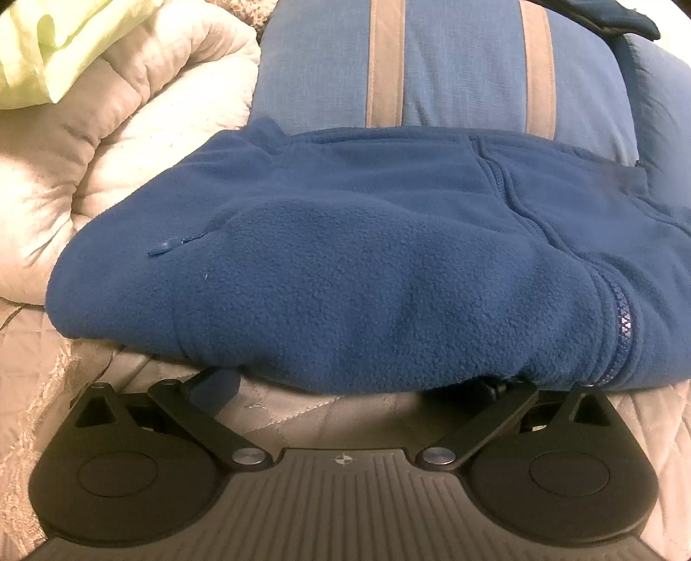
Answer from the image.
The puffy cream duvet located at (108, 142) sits 8.8 in from the camera.
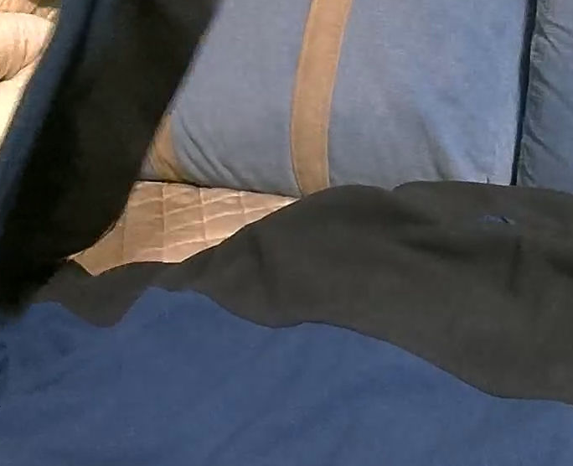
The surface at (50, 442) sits 12.4 in from the camera.
